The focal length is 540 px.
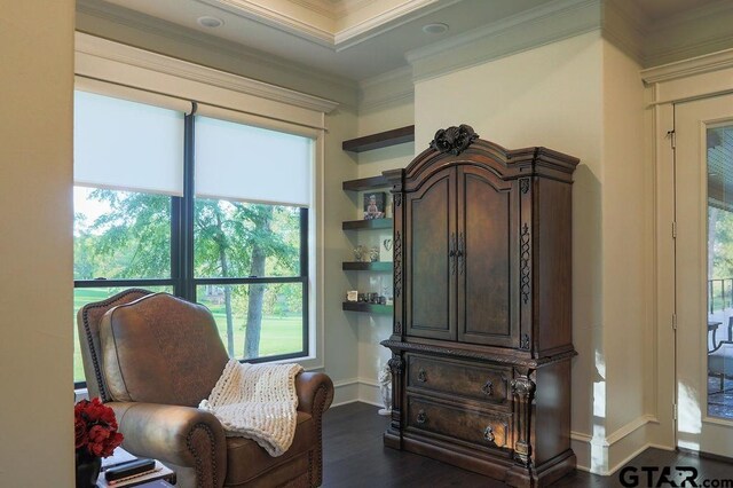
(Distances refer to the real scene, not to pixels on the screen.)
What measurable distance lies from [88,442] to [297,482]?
4.16 ft

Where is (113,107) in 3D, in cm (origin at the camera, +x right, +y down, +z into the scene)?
(-162, -88, 348)

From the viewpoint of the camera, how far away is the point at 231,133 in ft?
13.5

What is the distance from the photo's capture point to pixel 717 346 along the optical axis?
3420 mm

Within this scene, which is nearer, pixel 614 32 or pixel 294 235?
pixel 614 32

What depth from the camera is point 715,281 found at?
345 cm

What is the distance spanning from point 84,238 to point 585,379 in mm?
3210

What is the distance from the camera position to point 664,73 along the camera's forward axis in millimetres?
3549

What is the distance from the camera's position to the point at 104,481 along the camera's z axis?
1.81 meters

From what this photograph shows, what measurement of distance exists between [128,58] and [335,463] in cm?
289

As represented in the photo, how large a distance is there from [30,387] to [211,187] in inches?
119

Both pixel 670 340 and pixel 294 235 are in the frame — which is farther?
pixel 294 235

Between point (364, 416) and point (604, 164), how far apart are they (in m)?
2.61

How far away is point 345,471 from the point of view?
10.5 feet

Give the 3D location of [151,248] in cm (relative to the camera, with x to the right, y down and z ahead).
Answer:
(-147, 3, 372)

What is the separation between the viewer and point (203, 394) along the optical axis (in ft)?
9.36

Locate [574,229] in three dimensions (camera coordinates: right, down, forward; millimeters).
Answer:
(1283, -88, 3346)

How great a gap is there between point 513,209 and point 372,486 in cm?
174

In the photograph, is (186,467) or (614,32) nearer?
(186,467)

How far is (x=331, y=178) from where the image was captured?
4770mm

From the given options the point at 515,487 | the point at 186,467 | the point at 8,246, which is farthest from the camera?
the point at 515,487

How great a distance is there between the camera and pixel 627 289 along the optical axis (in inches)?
136

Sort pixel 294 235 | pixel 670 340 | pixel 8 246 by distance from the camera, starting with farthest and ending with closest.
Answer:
pixel 294 235
pixel 670 340
pixel 8 246
